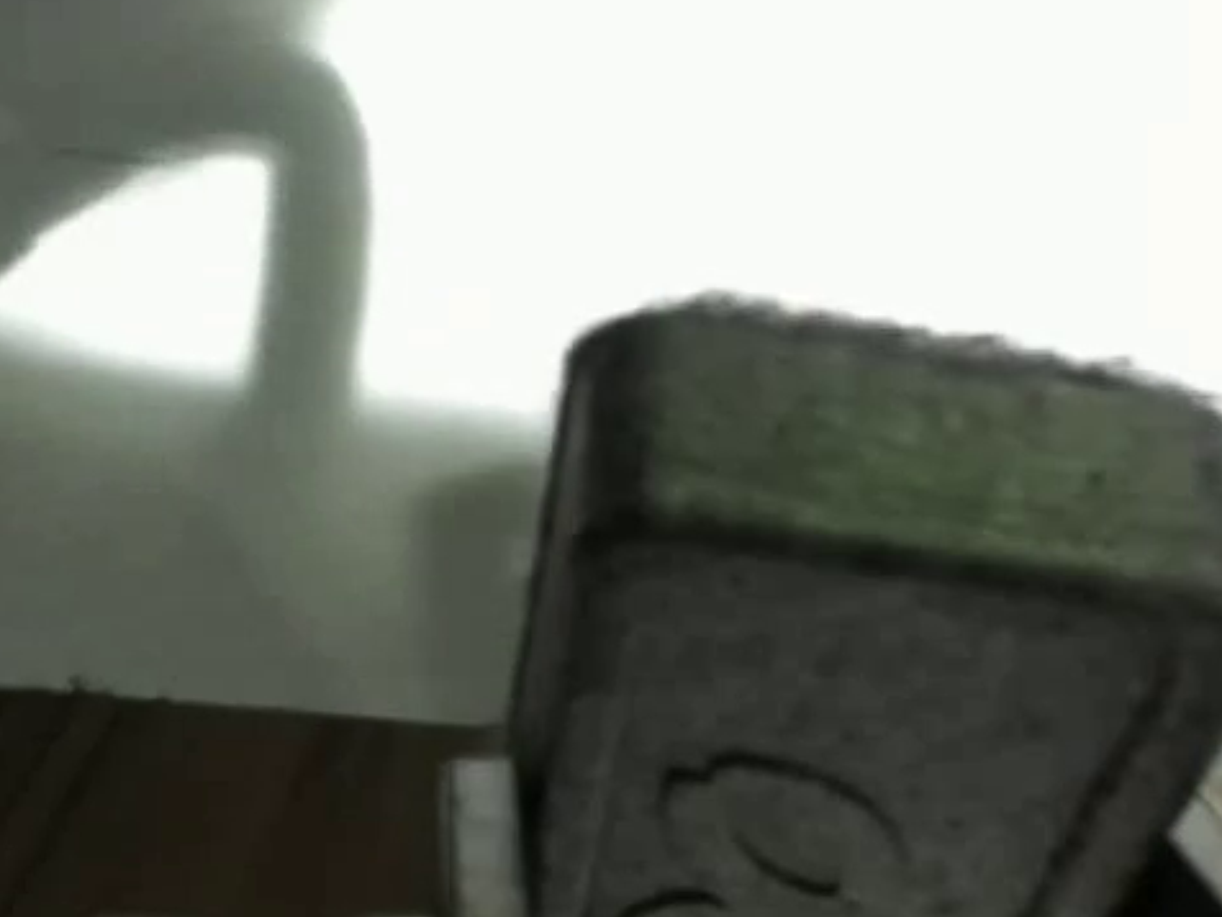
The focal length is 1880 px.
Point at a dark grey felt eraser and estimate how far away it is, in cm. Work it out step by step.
Position in the image: (894, 622)
Edge pixels: (513, 742), (1151, 848)
Span in pixels = √((1151 - 513)² + (848 - 742)²) = 647 px
True span ≈ 4.8 cm
Depth = focal length · true span / span in pixels = 1880 · 4.8 / 647 = 13.9 cm
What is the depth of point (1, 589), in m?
0.256
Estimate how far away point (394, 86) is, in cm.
23.7
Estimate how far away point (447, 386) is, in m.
0.245
